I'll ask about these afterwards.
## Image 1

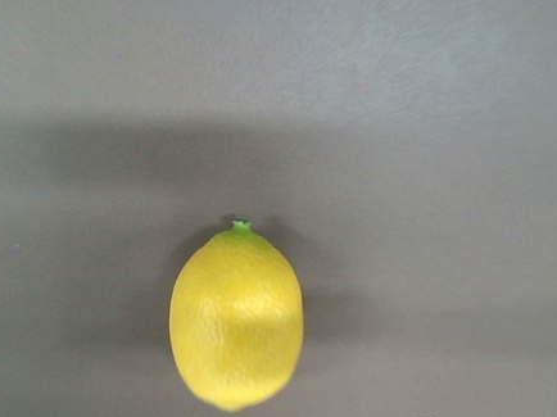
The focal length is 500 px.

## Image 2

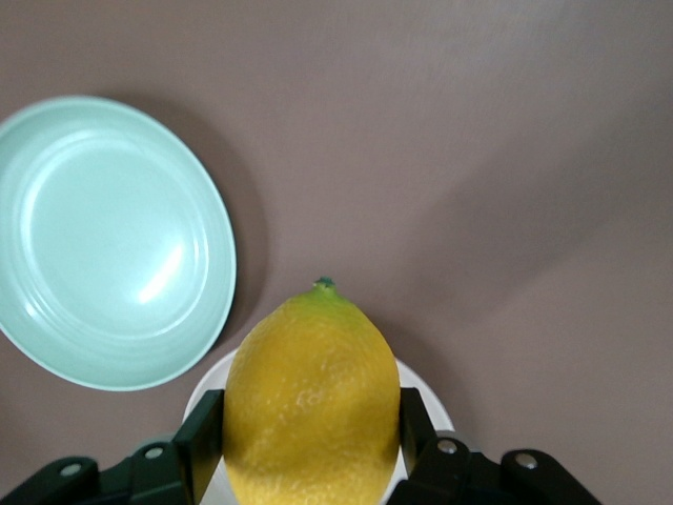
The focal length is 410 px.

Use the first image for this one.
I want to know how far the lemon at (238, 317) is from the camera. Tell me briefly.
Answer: Estimated at 20.8cm.
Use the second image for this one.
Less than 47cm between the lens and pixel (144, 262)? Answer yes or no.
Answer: Yes
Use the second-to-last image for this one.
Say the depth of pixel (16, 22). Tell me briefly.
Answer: Depth: 22.4cm.
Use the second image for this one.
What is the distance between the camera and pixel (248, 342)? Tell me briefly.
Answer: Close to 13.5cm.
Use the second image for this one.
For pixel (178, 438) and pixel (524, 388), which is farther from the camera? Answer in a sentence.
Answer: The farther one is pixel (524, 388).
